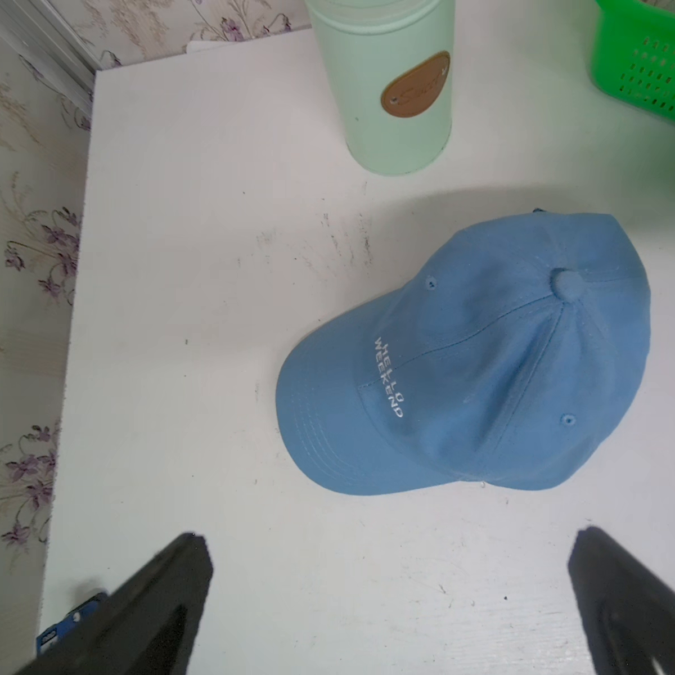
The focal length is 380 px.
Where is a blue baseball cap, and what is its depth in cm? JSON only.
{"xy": [475, 376], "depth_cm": 20.1}
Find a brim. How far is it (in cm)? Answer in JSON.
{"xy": [337, 446], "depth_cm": 27.3}
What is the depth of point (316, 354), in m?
0.299
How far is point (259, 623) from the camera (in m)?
0.289
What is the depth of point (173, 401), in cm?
33.7
